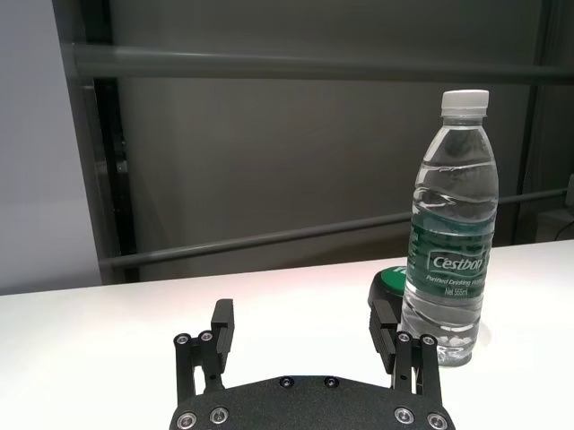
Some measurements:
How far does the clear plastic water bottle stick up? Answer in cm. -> about 21.9 cm
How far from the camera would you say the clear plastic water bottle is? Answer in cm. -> about 26.2 cm
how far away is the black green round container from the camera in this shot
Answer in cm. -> about 37.4 cm
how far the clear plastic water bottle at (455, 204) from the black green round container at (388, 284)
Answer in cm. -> about 14.0 cm
